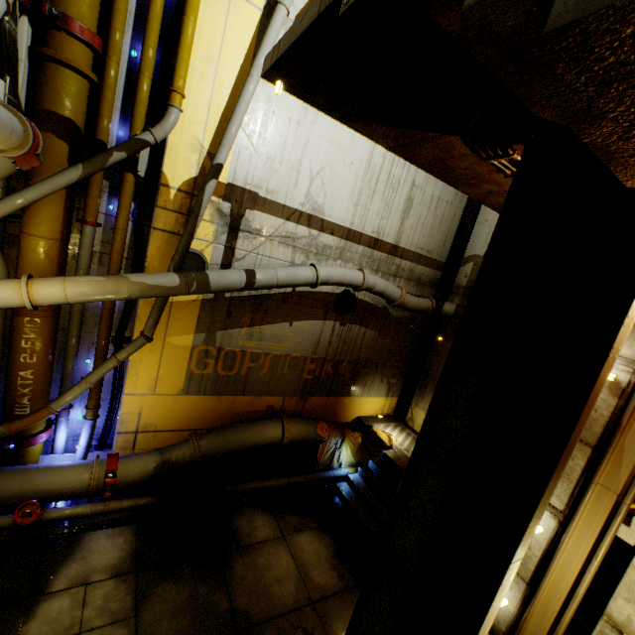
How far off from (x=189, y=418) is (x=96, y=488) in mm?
2415

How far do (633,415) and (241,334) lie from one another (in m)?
8.10

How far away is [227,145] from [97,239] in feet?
11.4

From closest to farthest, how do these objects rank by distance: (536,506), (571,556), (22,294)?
(536,506)
(22,294)
(571,556)

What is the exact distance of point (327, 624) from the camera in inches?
231

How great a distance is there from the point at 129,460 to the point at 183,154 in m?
6.92

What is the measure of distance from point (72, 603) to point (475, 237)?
1328 cm

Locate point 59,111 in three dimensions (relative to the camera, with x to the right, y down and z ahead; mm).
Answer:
(-4522, -3602, 5555)

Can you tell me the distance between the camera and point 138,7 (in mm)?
6156

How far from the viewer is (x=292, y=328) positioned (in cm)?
936

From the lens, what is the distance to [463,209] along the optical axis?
11.2 meters

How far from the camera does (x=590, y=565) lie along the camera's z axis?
523 cm

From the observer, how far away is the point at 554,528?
5895mm

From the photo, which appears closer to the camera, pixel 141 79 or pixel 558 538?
pixel 558 538

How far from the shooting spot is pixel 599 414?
558 cm

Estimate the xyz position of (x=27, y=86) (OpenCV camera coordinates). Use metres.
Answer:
(-5.28, -4.19, 5.77)

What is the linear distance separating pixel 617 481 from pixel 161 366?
30.6 feet

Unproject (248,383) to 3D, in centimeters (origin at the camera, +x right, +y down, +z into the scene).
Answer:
(-200, 191, 920)

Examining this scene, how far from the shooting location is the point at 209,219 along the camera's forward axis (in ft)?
24.4

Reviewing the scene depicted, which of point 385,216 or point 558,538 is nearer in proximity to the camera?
point 558,538

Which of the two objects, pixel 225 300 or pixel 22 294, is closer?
pixel 22 294

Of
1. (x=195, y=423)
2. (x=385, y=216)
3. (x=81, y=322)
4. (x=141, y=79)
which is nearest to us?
(x=141, y=79)

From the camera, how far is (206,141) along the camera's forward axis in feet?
22.8
